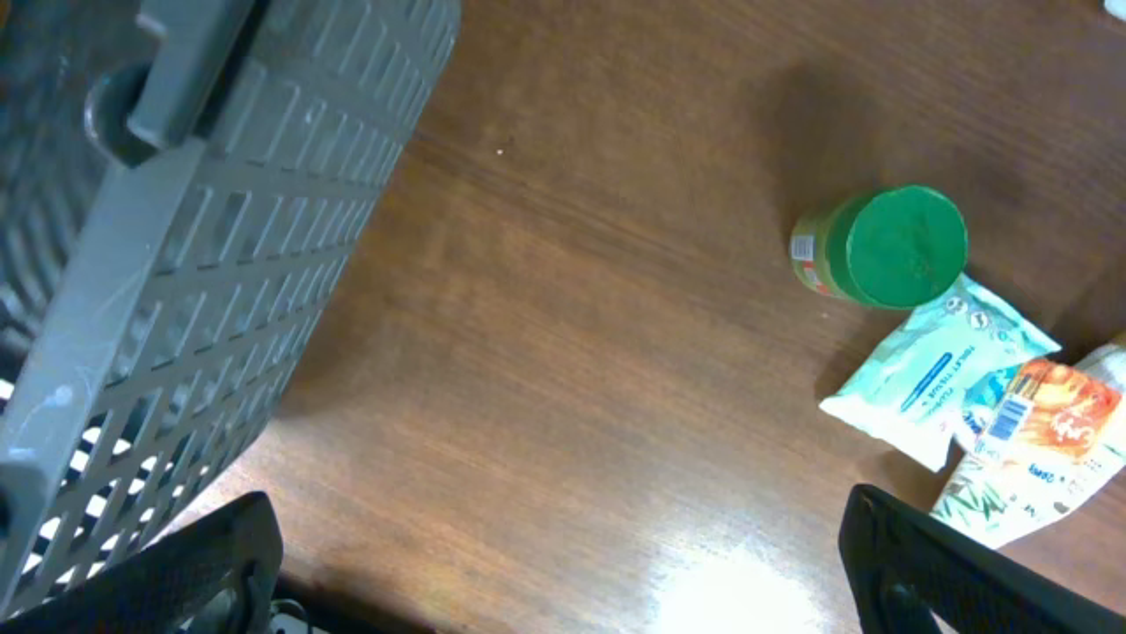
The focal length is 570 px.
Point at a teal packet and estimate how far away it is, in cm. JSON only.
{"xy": [963, 337], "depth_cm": 34.6}
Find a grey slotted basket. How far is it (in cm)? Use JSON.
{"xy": [220, 226], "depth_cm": 17.3}
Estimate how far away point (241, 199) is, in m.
0.177
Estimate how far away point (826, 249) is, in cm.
32.1
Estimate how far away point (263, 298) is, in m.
0.242
